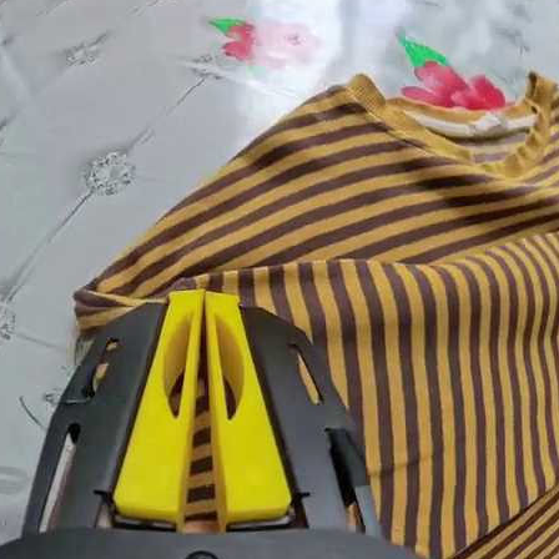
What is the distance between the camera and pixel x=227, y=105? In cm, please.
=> 20.6 centimeters
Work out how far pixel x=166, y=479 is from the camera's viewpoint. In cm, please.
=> 6.0 centimeters
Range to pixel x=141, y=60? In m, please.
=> 0.213 meters
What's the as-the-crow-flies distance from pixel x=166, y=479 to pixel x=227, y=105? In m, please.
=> 0.210 meters
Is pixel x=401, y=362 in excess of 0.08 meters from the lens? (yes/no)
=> yes
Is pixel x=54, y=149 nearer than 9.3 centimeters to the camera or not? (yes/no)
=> no
